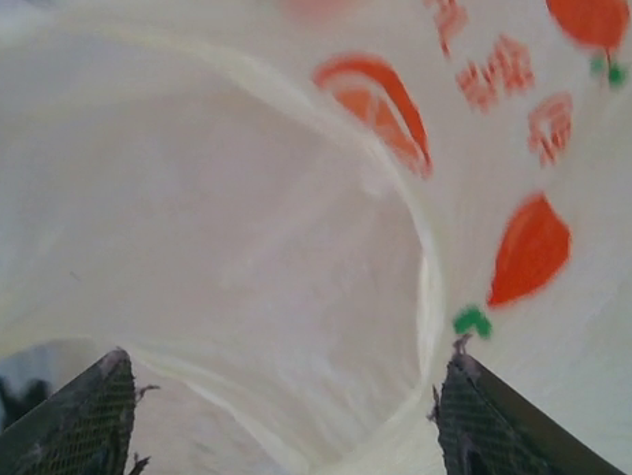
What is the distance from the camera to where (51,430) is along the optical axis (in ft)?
0.226

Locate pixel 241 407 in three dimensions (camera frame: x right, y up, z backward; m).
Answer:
(-0.054, -0.122, -0.397)

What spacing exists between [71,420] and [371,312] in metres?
0.312

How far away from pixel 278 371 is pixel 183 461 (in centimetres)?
10.6

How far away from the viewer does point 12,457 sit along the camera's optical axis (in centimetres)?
6.3

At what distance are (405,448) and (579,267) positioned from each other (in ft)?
0.470

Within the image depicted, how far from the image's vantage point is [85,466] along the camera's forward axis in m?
0.078

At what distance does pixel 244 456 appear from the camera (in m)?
0.384

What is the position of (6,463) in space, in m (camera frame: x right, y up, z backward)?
(-0.036, -0.026, -0.063)

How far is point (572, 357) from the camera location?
11.75 inches

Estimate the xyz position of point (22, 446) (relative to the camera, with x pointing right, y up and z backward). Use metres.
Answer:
(-0.036, -0.026, -0.065)

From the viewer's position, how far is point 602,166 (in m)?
0.332

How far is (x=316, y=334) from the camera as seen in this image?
0.385 metres

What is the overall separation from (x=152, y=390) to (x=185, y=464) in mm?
75

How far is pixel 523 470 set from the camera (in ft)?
0.231

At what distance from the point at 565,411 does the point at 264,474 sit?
19.4 centimetres

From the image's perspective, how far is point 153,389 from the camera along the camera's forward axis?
457 millimetres

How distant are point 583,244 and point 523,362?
7.6 cm
